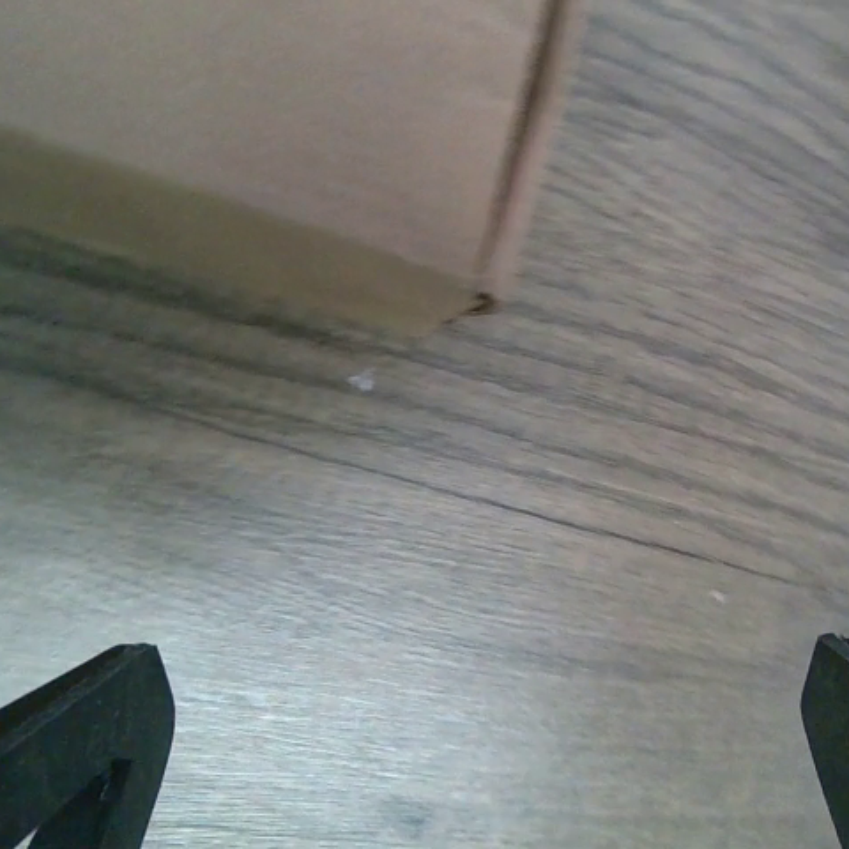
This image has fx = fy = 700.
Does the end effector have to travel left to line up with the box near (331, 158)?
Yes
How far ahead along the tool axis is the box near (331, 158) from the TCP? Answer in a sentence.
Along the tool axis, the box near (331, 158) sits beyond the tool tip by 62 millimeters.
